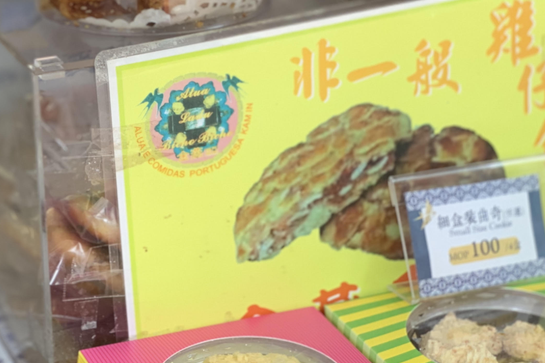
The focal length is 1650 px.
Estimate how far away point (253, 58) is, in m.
0.79
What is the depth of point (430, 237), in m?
0.81
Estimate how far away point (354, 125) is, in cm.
82.3
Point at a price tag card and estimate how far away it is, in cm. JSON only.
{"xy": [478, 235], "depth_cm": 82.0}
